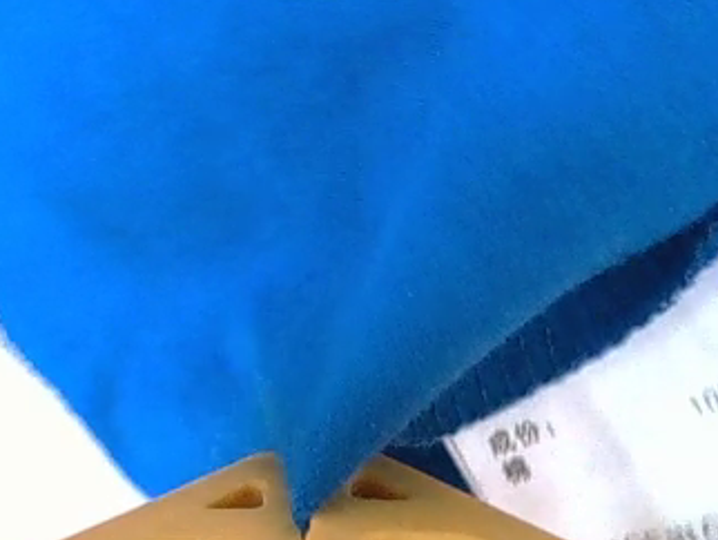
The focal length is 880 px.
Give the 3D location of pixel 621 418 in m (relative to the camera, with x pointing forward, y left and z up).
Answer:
(0.121, -0.035, -0.019)

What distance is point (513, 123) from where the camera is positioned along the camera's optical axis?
85mm

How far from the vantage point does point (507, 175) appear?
0.084 metres

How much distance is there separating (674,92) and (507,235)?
21 millimetres

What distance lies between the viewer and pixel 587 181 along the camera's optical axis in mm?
85

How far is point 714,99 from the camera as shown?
3.28 inches

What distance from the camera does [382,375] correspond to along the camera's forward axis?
0.084m

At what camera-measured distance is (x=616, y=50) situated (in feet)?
0.270

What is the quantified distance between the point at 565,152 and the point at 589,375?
0.047 metres

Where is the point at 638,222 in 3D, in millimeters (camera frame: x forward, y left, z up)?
(89, -28, 5)

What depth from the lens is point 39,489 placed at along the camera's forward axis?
15.7cm

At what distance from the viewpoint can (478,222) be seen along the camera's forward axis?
3.33 inches

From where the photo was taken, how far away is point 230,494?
83mm

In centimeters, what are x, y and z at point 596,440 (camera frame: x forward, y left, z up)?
(12.1, -3.1, -2.2)
